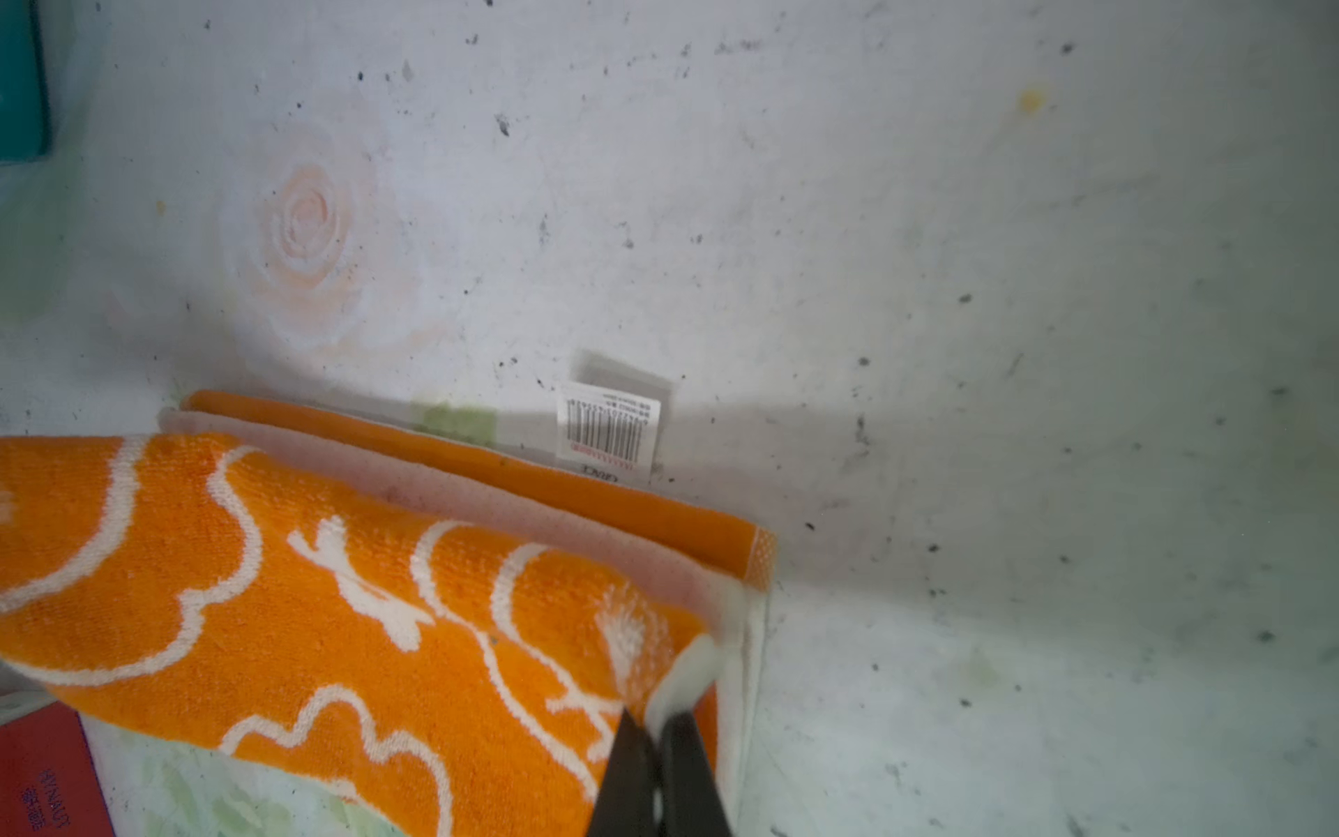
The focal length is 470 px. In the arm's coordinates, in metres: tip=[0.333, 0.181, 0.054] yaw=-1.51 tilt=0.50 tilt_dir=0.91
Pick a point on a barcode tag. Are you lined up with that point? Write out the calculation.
Barcode tag: at (607, 420)
Going straight down, the gripper lands at: (707, 613)
Offset right in the picture ≈ -0.030 m
Offset up in the picture ≈ 0.050 m
Picture right, in the arm's axes = (cos(yaw), sin(yaw)) = (cos(-1.51), sin(-1.51)) = (0.061, -0.998)
Picture up, in the arm's axes = (-sin(yaw), cos(yaw)) = (0.998, 0.061)
Move = offset right * picture right + offset up * picture up = -0.030 * (0.061, -0.998) + 0.050 * (0.998, 0.061) = (0.048, 0.033) m
Target = tip + move = (0.333, 0.181) + (0.048, 0.033) = (0.381, 0.214) m
Distance to move = sqrt(0.048^2 + 0.033^2) = 0.058 m
Lined up (within 0.02 m)? 0.058 >= 0.02, so no
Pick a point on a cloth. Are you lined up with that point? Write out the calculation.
Cloth: at (411, 655)
Going straight down, the gripper lands at: (707, 613)
Offset right in the picture ≈ -0.093 m
Offset up in the picture ≈ -0.021 m
Picture right, in the arm's axes = (cos(yaw), sin(yaw)) = (cos(-1.51), sin(-1.51)) = (0.061, -0.998)
Picture up, in the arm's axes = (-sin(yaw), cos(yaw)) = (0.998, 0.061)
Move = offset right * picture right + offset up * picture up = -0.093 * (0.061, -0.998) + (-0.021) * (0.998, 0.061) = (-0.027, 0.092) m
Target = tip + move = (0.333, 0.181) + (-0.027, 0.092) = (0.306, 0.273) m
Distance to move = sqrt((-0.027)^2 + 0.092^2) = 0.096 m
Lined up (within 0.02 m)? 0.096 >= 0.02, so no
